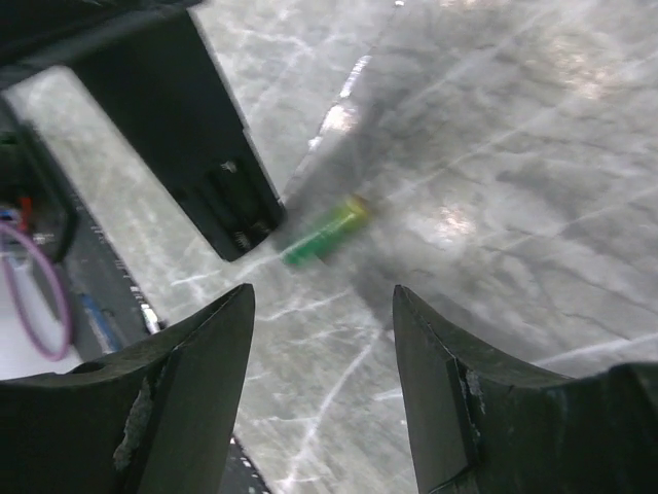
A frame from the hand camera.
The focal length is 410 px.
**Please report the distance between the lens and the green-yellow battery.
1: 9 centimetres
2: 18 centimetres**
2: 18 centimetres

